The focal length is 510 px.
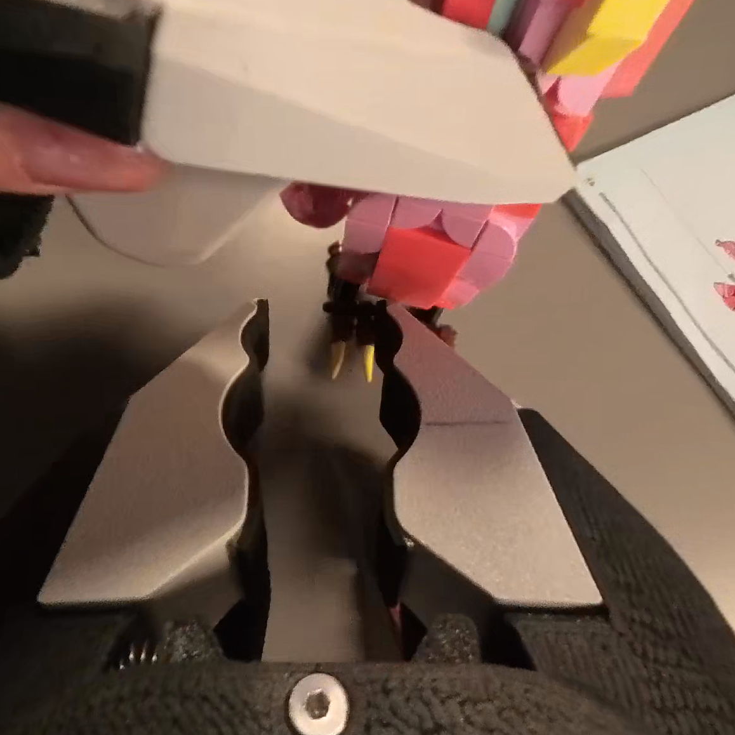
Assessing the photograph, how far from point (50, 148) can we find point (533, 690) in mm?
78

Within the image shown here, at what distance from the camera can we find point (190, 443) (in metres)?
0.085

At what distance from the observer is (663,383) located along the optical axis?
180 millimetres

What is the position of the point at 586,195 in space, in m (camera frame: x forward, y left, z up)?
(0.190, -0.077, 0.063)

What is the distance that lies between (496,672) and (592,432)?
0.416ft

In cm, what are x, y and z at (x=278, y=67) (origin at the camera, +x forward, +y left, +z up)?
(4.7, 0.9, 2.9)

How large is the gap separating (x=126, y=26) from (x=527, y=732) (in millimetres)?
72

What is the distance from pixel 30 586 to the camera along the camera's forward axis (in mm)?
62

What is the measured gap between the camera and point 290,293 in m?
0.162

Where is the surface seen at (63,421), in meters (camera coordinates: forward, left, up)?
(0.137, 0.087, -0.015)

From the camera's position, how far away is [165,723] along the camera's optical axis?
0.159 ft

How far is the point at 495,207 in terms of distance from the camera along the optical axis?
9.1cm

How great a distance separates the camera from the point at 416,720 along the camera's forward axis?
2.01 inches

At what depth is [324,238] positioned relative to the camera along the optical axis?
0.560ft

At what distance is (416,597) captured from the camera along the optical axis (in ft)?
0.246

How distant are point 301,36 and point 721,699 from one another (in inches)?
3.17
